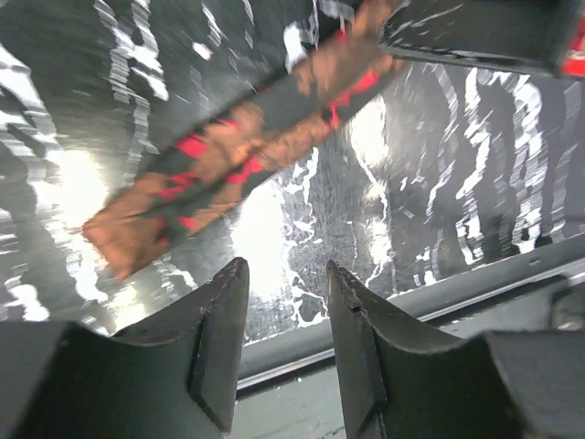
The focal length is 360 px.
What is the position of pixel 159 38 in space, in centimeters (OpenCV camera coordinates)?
(-7.6, -10.4, 19.9)

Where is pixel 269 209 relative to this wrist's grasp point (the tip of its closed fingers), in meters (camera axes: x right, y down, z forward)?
(-0.015, -0.028, 0.092)

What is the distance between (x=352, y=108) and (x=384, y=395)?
207 millimetres

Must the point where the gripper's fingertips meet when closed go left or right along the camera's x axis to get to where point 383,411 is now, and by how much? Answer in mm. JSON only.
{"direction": "right", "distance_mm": 19}

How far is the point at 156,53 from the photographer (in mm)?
200

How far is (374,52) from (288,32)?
0.057 m

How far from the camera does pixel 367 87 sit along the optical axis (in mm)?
238

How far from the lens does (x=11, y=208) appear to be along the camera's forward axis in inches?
7.71

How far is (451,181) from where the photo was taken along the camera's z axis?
282 millimetres

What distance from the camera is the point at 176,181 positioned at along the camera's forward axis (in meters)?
0.212

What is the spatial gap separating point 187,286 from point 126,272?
0.132ft

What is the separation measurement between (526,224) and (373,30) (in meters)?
0.222

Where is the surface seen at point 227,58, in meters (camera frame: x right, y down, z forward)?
(-0.040, -0.099, 0.212)

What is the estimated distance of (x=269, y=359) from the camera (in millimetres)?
272

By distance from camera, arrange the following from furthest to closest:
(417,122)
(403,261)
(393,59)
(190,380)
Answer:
(403,261) > (417,122) > (393,59) > (190,380)

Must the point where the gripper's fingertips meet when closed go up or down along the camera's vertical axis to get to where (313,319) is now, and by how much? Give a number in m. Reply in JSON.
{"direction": "down", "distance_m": 0.055}

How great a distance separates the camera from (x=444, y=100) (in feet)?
0.865

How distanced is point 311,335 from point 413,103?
0.189 m

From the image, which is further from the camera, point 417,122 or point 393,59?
point 417,122

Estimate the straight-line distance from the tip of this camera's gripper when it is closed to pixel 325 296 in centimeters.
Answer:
13.0

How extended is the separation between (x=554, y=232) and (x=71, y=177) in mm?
396

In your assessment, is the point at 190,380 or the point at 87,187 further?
the point at 87,187

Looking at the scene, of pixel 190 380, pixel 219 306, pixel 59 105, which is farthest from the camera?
pixel 59 105

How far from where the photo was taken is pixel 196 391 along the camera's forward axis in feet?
0.226

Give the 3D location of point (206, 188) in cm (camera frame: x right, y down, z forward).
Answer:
(-5.4, -2.1, 22.1)

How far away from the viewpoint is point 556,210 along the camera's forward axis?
1.069 ft

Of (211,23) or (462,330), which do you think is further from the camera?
(462,330)
